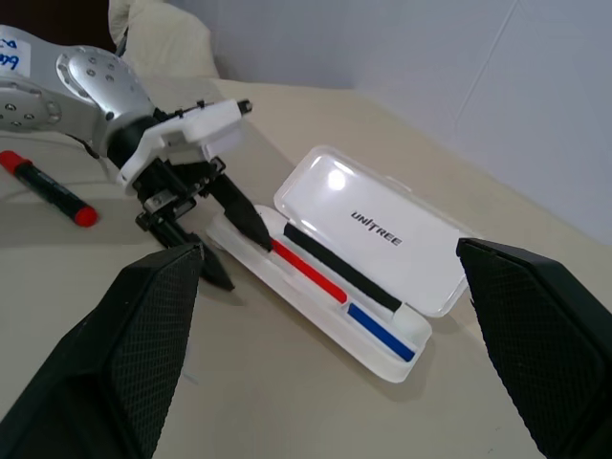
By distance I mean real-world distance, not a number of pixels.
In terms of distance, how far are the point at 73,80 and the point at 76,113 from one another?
22 millimetres

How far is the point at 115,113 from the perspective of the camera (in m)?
0.27

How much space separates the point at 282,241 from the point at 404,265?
0.369ft

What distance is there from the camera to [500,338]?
82 millimetres

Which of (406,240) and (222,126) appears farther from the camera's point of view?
(406,240)

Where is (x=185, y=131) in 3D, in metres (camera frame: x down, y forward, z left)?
(-0.060, 0.231, 0.071)

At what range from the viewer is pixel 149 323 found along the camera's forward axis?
0.07 metres

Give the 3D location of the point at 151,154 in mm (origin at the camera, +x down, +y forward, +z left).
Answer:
(-51, 256, 102)

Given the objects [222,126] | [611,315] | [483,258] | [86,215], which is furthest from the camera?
[86,215]

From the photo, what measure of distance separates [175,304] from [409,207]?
0.31m

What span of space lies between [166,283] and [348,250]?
28.5 centimetres

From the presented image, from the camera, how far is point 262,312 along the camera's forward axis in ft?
0.99

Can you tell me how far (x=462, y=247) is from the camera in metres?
0.10

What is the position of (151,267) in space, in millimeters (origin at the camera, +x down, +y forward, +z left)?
(8, 76, 30)

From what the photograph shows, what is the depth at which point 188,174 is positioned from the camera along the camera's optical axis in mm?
287

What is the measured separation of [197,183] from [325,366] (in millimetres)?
167

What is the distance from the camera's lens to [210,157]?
24.7 centimetres

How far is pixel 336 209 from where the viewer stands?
0.37 m

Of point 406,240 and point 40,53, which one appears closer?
point 40,53

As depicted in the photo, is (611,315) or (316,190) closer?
(611,315)

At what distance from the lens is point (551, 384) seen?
0.218 feet

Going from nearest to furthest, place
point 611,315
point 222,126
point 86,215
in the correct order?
point 611,315
point 222,126
point 86,215

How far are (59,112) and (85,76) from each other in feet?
0.10
